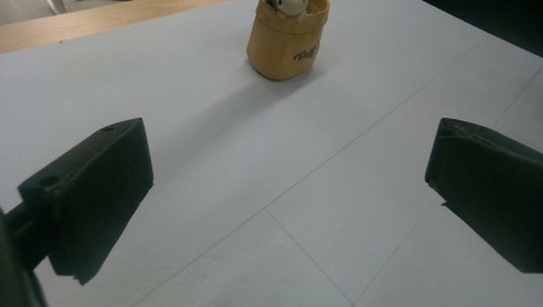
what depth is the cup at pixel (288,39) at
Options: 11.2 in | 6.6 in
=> 11.2 in
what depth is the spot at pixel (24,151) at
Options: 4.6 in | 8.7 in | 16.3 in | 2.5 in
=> 8.7 in
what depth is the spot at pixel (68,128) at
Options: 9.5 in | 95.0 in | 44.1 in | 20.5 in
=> 9.5 in
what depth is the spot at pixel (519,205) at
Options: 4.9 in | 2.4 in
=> 2.4 in
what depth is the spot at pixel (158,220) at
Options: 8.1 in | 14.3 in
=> 8.1 in
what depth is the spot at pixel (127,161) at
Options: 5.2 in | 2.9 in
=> 2.9 in
